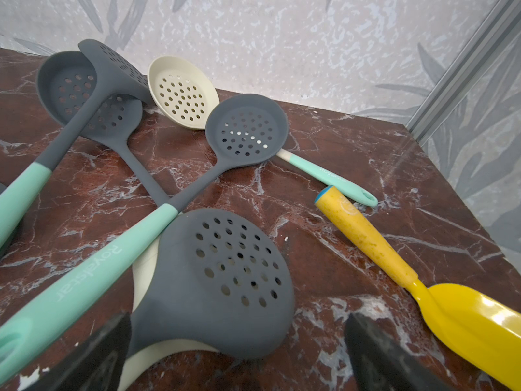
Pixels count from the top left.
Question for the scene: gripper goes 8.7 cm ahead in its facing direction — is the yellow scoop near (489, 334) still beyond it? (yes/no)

No

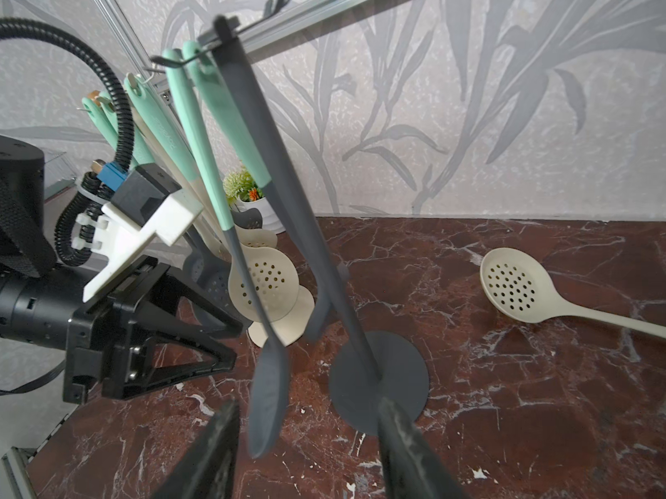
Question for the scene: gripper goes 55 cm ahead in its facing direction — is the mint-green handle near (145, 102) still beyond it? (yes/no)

No

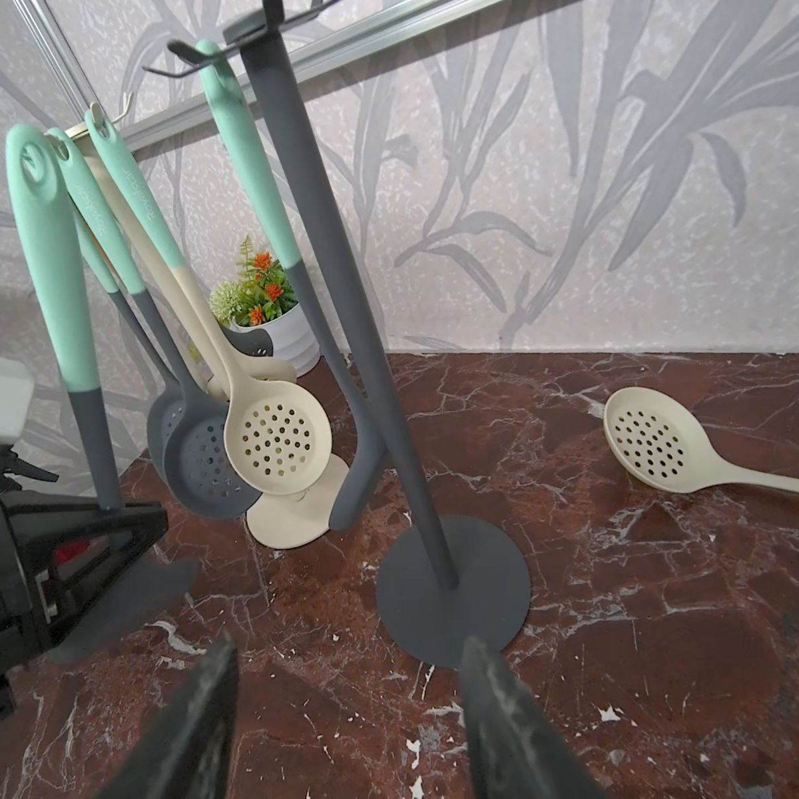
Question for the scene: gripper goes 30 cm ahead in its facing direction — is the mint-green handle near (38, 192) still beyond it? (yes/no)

No

